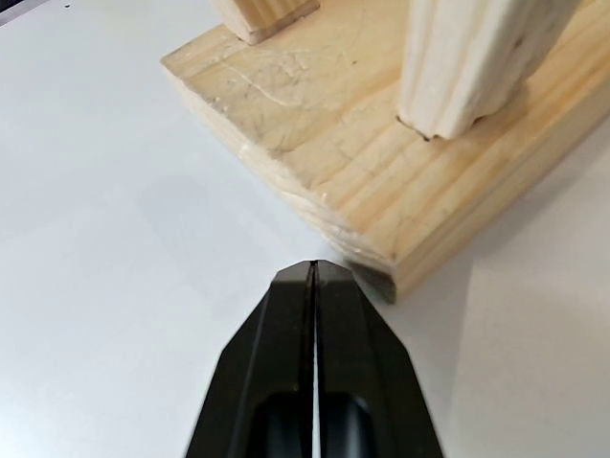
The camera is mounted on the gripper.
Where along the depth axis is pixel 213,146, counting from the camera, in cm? 15.3
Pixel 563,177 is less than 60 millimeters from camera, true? no
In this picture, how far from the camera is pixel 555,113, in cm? 9.0
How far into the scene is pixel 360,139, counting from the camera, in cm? 9.9
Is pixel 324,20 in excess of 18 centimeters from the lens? no
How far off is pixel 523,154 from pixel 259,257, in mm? 93
